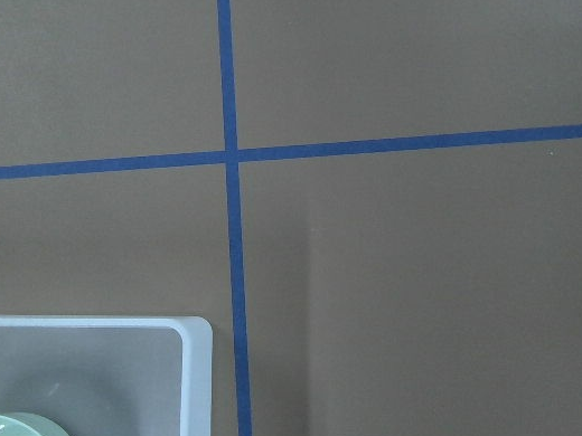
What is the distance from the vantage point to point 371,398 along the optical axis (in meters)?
0.383

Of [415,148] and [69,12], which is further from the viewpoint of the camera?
[69,12]

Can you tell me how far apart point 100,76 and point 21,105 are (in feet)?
0.225

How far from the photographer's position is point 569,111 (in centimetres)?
39.0

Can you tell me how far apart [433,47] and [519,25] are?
0.068m

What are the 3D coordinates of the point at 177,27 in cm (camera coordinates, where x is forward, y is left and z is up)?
(41.6, 9.1, 15.3)

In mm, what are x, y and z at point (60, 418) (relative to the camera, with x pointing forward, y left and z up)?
(396, 175, -153)

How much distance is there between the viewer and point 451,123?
1.296 feet

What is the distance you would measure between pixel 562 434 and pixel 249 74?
0.354 m

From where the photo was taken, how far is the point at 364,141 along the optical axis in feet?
1.308

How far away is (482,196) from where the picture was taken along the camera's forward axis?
0.389m

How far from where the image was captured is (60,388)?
398 millimetres

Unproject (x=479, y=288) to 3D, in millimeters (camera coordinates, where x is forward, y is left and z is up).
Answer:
(384, -139, -52)

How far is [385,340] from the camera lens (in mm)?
386

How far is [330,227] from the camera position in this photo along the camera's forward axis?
395mm

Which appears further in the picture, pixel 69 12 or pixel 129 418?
pixel 69 12

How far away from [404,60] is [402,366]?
0.761 ft

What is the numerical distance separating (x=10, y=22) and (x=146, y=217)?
20.1 centimetres

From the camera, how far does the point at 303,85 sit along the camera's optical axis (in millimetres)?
405

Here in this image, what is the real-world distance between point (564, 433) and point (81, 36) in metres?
0.478
